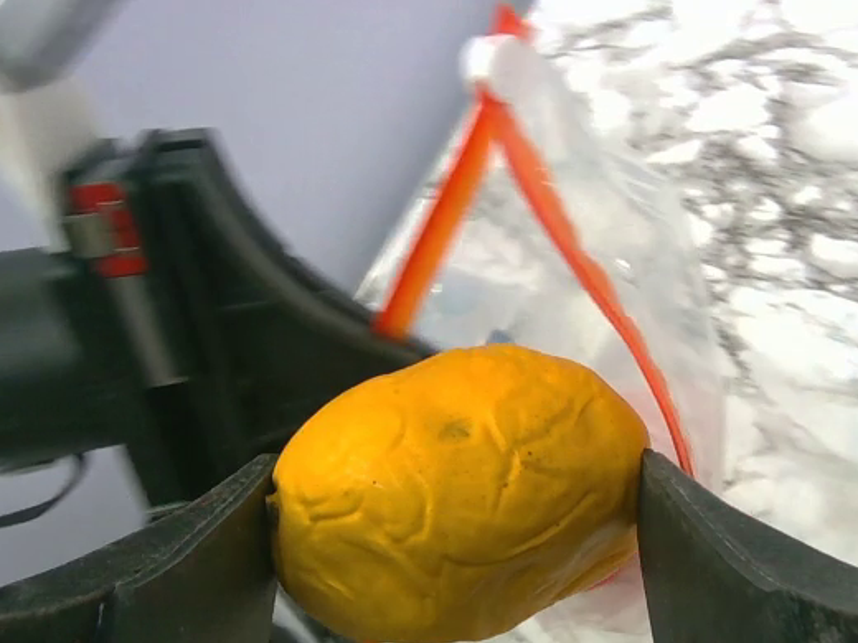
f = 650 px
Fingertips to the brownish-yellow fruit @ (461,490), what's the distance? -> I estimate 3.7cm.
